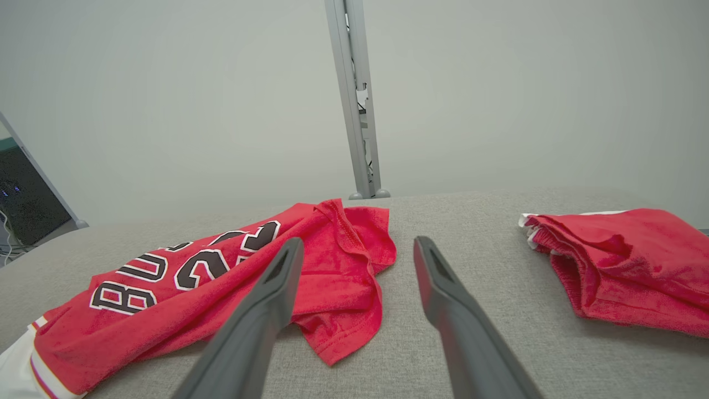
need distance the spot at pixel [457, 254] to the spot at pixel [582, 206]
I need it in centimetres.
Roughly 20.2 cm.
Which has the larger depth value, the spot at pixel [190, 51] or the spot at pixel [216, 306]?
The spot at pixel [190, 51].
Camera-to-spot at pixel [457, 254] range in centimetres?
Roughly 28.3 cm.
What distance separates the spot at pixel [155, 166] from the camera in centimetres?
Roughly 76.9 cm.
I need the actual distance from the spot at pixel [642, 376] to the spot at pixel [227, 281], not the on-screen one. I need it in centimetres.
Roughly 30.0 cm.
